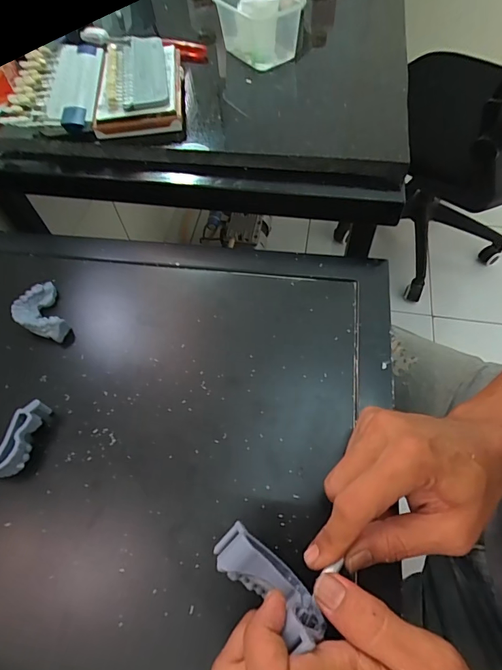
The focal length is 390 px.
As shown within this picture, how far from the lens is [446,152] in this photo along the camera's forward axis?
0.990m

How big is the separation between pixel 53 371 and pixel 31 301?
81 millimetres

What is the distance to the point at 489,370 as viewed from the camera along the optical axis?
19.02 inches

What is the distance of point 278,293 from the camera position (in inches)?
15.88

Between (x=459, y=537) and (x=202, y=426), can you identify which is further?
(x=202, y=426)

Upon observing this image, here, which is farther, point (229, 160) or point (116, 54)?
point (116, 54)

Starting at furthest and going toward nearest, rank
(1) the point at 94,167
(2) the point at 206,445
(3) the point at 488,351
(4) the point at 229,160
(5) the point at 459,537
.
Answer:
(3) the point at 488,351 > (1) the point at 94,167 > (4) the point at 229,160 > (2) the point at 206,445 > (5) the point at 459,537

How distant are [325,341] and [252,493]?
151 millimetres

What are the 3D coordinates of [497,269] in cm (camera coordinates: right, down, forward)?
(82.9, -22.1, 132.1)

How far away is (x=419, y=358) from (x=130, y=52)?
0.521 metres

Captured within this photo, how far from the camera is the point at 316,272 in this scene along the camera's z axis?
41.1cm

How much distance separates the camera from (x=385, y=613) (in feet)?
0.654

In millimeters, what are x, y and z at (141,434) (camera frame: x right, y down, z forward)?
(-93, 84, 335)

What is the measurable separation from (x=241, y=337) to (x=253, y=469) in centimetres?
12.2

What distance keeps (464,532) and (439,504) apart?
19 mm

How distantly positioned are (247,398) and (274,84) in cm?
40.9

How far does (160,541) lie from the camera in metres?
0.294

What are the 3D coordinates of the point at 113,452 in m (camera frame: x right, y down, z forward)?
(-0.115, 0.098, 0.328)

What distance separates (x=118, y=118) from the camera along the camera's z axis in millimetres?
419

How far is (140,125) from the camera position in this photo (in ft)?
1.385

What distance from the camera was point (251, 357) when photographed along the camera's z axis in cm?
36.7

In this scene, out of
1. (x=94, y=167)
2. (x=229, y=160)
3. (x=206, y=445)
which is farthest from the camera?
(x=94, y=167)

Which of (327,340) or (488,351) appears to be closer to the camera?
(327,340)
